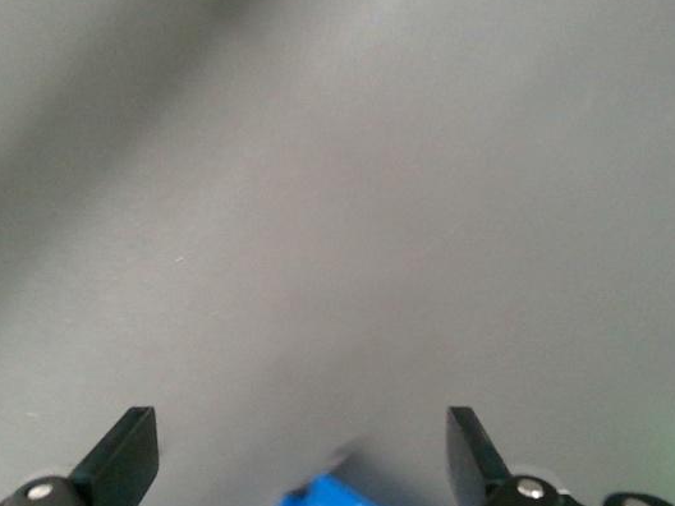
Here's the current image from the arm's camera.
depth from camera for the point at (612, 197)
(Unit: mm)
Somewhere near 521 mm.
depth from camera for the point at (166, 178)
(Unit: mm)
Somewhere near 506 mm.
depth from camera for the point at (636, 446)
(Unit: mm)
Somewhere near 584 mm.
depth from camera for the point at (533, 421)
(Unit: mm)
Somewhere near 574 mm.
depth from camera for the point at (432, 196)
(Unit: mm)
Somewhere near 519 mm.
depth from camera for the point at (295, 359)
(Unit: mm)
Somewhere near 553 mm.
